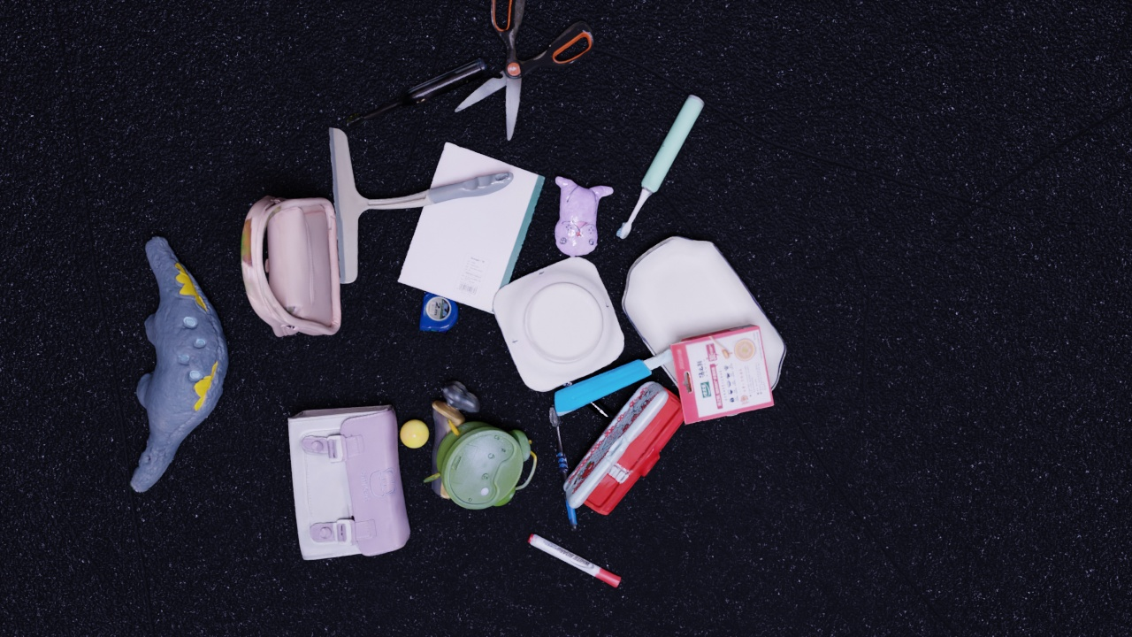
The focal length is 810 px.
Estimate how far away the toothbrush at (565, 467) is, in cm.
117.0
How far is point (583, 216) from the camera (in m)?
1.122
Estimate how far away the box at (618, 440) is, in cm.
111.4
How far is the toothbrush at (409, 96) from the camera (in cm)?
113.9
